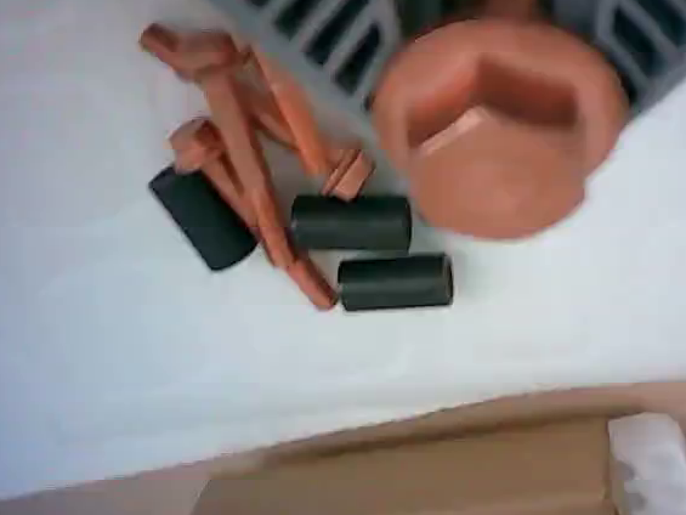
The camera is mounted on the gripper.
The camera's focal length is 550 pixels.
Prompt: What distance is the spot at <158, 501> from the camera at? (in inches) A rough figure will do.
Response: Maybe 10 in.

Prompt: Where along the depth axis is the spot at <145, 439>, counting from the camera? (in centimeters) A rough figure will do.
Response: Its depth is about 27 cm.

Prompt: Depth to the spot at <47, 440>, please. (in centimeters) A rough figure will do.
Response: I'd say 27 cm.

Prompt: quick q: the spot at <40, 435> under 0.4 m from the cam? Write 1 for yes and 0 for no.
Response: 1

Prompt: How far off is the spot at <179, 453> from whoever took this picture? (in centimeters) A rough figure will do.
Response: 27 cm or so.

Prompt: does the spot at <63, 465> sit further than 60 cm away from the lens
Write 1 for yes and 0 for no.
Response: 0

